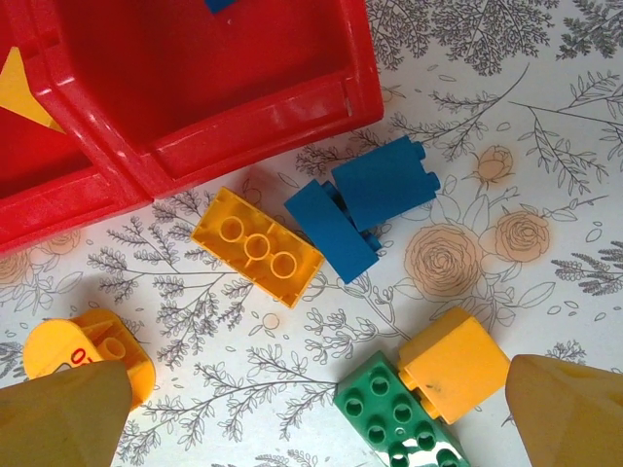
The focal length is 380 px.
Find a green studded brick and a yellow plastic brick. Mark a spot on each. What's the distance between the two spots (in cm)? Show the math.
Green studded brick: pixel (387, 417), depth: about 17.9 cm
Yellow plastic brick: pixel (235, 231), depth: about 19.3 cm
Difference across the image: about 11.6 cm
Depth difference = 19.3 - 17.9 = 1.4 cm
Distance = sqrt(difference across the image^2 + depth difference^2) = sqrt(11.6^2 + 1.4^2) = 11.7 cm
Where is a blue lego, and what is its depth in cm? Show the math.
Location: (384, 184)
Edges: (344, 202), (421, 166)
Span in the image = sqrt((421 - 344)^2 + (202 - 166)^2) = 85 px
Actual span: about 3.8 cm
Distance from the camera = focal length * actual span / span in the image = 380 * 3.8 / 85 = 17.0 cm
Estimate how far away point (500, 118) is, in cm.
19.7
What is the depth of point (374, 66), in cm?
15.8
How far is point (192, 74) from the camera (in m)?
0.215
